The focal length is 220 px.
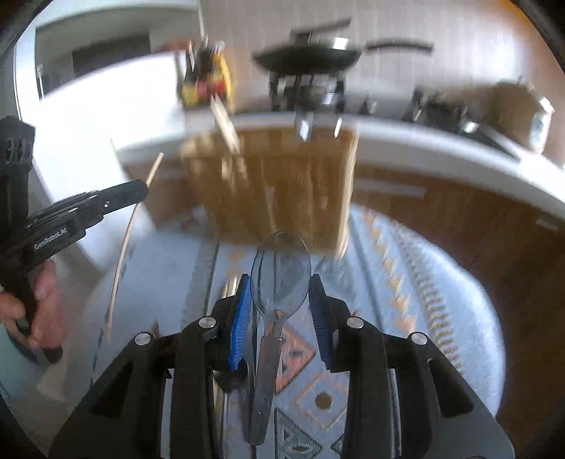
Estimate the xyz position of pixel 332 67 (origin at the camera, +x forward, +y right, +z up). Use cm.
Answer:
(41.3, 12.4, 39.9)

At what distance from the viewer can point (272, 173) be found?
0.20 metres

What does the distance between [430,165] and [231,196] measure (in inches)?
12.25

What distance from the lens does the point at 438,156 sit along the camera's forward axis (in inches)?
10.52

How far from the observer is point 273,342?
4.21 inches

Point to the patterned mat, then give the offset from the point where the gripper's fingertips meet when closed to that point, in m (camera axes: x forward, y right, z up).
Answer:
[405,282], offset (0.102, 0.151, -0.028)

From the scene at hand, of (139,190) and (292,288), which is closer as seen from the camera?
(292,288)

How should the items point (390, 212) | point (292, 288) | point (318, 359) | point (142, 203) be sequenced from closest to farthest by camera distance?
point (292, 288) → point (318, 359) → point (390, 212) → point (142, 203)

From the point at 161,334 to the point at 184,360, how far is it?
0.724 ft

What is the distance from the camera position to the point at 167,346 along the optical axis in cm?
6.8

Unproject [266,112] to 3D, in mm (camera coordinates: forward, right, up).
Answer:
(438, -35, 265)

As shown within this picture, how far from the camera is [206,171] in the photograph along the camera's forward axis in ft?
0.73

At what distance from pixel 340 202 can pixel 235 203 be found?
0.12m

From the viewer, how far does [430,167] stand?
0.29m

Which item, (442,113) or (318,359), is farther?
(442,113)

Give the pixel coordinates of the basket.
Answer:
(275, 184)

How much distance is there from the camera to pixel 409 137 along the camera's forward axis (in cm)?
28.9

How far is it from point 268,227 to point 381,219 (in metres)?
0.17

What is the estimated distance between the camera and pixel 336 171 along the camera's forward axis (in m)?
0.18

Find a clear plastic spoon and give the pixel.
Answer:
(280,268)
